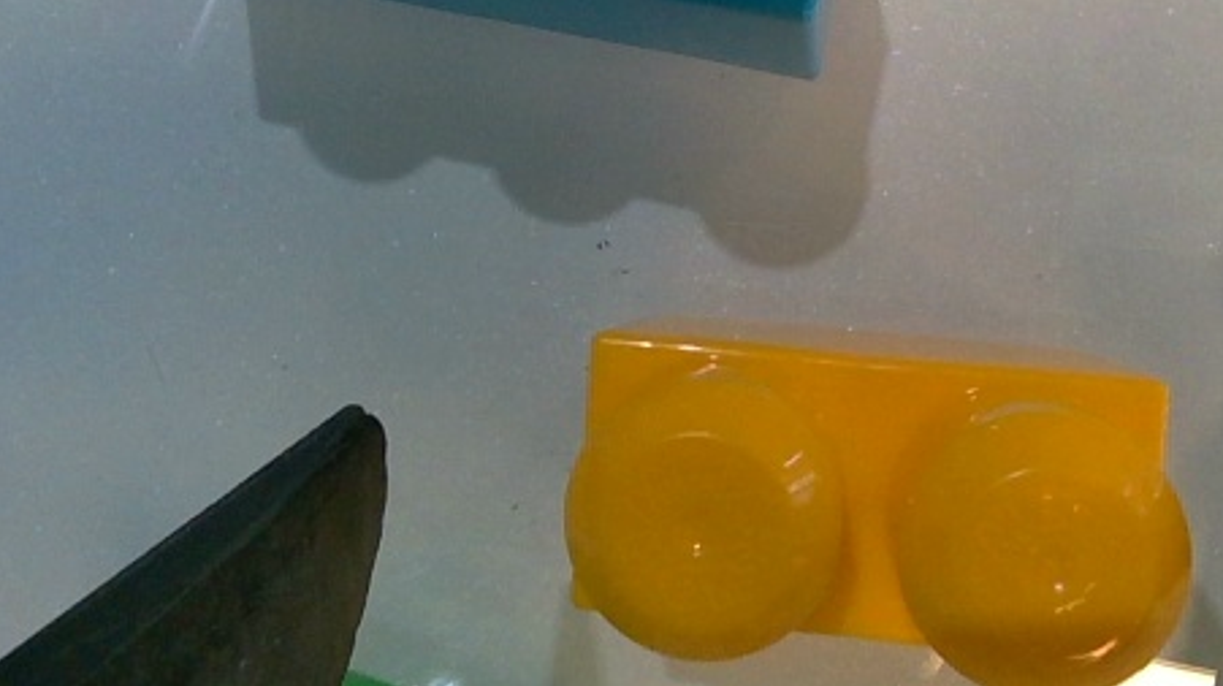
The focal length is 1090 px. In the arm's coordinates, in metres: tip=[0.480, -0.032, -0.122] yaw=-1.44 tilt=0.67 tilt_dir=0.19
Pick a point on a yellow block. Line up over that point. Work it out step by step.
Yellow block: at (877, 511)
Where the gripper would land: (818, 452)
Error right in the picture: about 0.007 m
Error up in the picture: about -0.007 m
Picture right, in the arm's axes = (cos(yaw), sin(yaw)) = (cos(-1.44), sin(-1.44)) = (0.130, -0.991)
Picture up, in the arm's axes = (-sin(yaw), cos(yaw)) = (0.991, 0.130)
Move = error right * picture right + error up * picture up = 0.007 * (0.130, -0.991) + (-0.007) * (0.991, 0.130) = (-0.006, -0.008) m
Goal = tip + move = (0.480, -0.032) + (-0.006, -0.008) = (0.474, -0.040) m
Distance to move = sqrt((-0.006)^2 + (-0.008)^2) = 0.010 m
Lined up before moving (within 0.02 m)? 0.010 < 0.02, so yes
